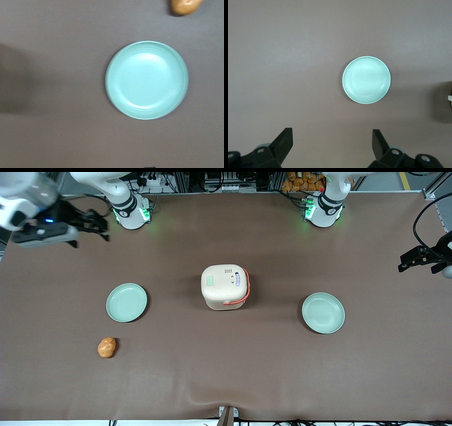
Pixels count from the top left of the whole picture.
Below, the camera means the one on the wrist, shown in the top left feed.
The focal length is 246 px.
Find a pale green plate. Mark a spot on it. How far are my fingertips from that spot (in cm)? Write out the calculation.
Where the fingertips would meet: pixel (74, 165), depth: about 15.5 cm
Pale green plate: pixel (146, 79), depth: about 60.8 cm
Forward = object depth - fingertip depth = 60.8 - 15.5 = 45.3 cm
Right of the fingertips: about 15.2 cm
Down from the fingertips: about -5.8 cm
Straight-line distance = sqrt(forward^2 + right^2 + down^2) = sqrt(45.3^2 + 15.2^2 + (-5.8)^2) = 48.1 cm
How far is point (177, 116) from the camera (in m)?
0.624
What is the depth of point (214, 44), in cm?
59.1
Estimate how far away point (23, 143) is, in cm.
66.3
